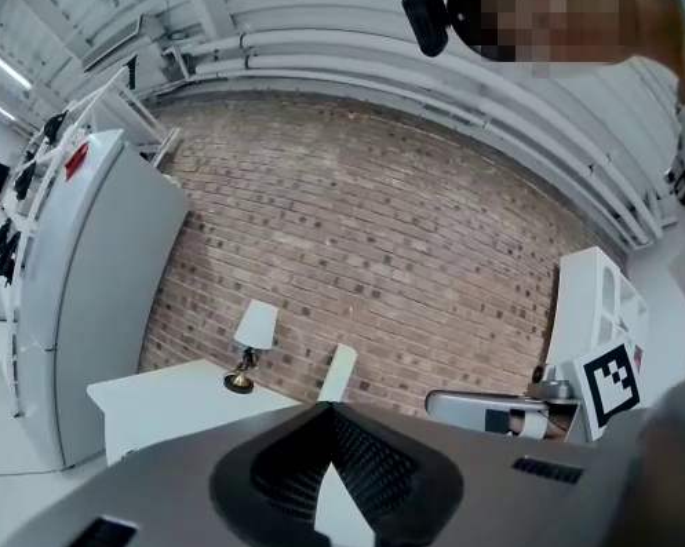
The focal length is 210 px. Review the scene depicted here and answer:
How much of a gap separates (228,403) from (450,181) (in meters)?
1.54

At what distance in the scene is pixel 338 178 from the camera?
1.10 metres

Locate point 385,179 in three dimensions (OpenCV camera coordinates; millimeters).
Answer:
(234, -518, 1103)

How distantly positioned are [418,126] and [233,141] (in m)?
1.20

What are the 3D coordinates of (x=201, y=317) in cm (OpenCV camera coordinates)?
(-72.9, 21.5, 93.3)

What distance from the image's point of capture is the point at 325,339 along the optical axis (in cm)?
91.5

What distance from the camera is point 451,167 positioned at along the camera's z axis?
45.06 inches

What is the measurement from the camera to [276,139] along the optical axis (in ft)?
3.83

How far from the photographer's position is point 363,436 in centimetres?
6.7

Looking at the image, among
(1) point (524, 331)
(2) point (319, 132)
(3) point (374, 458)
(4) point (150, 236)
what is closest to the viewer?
(3) point (374, 458)

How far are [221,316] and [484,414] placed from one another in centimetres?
109.0

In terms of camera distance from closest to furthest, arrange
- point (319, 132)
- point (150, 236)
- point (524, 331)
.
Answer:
1. point (150, 236)
2. point (524, 331)
3. point (319, 132)

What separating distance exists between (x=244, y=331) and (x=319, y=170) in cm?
91.8

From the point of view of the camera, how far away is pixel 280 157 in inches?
44.62

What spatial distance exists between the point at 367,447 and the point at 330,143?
4.532 ft

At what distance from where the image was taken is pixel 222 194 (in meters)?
1.08

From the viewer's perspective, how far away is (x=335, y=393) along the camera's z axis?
0.63 metres

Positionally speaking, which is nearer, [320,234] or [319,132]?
[320,234]

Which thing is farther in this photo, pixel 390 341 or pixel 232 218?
pixel 232 218

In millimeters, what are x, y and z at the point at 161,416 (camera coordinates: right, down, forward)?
(-502, 383, 377)

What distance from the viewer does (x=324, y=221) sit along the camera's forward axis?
3.420 feet

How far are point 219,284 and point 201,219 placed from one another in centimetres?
41.9

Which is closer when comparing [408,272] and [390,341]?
[390,341]
